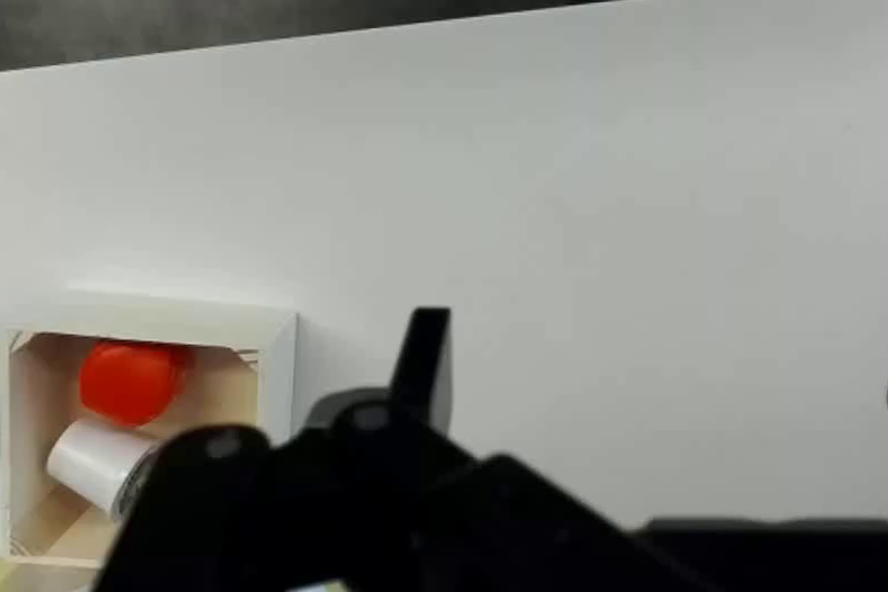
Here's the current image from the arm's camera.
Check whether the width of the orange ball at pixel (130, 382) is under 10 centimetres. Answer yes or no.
yes

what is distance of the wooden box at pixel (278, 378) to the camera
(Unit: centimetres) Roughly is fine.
approximately 44 centimetres

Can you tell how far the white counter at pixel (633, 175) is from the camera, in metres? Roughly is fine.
approximately 0.46 metres

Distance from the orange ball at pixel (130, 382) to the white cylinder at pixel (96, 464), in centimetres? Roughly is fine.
approximately 5 centimetres

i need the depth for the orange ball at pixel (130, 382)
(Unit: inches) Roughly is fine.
approximately 17 inches

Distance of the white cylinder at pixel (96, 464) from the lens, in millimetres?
approximately 443 millimetres

